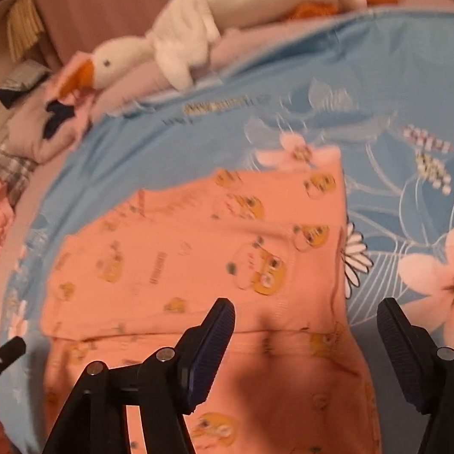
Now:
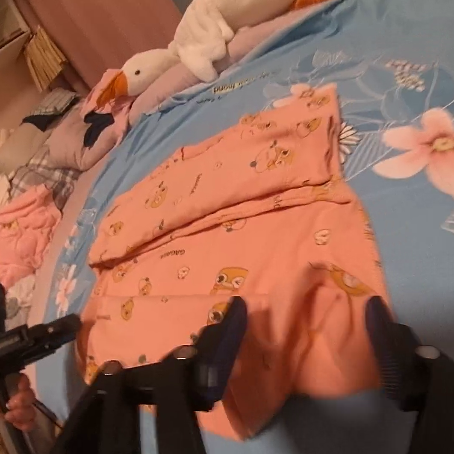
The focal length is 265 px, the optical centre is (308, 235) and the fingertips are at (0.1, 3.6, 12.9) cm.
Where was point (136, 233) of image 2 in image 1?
[90, 313]
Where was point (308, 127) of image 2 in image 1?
[309, 239]
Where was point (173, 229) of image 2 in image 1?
[135, 334]
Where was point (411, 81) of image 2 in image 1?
[435, 170]
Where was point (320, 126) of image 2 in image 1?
[327, 245]
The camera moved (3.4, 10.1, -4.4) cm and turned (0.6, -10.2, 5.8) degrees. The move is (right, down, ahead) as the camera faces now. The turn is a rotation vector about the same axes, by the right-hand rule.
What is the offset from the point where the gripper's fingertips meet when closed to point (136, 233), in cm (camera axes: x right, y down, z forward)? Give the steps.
In image 1: (90, 313)
Lens distortion: too large to triangulate
Depth ≈ 26.0 cm
Right of the camera ≈ -20.0 cm
Down from the camera ≈ -0.2 cm
Offset = (right, down, depth) - fingertips = (-20.0, -0.2, 26.0) - (0.1, 3.6, 12.9) = (-20.1, -3.8, 13.1) cm
Between the fingers? no
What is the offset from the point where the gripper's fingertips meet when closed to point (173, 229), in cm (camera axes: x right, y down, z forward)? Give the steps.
In image 1: (135, 334)
Lens distortion: too large to triangulate
Depth ≈ 24.4 cm
Right of the camera ≈ -13.7 cm
Down from the camera ≈ -0.6 cm
Offset = (right, down, depth) - fingertips = (-13.7, -0.6, 24.4) - (0.1, 3.6, 12.9) = (-13.8, -4.2, 11.5) cm
Between the fingers? no
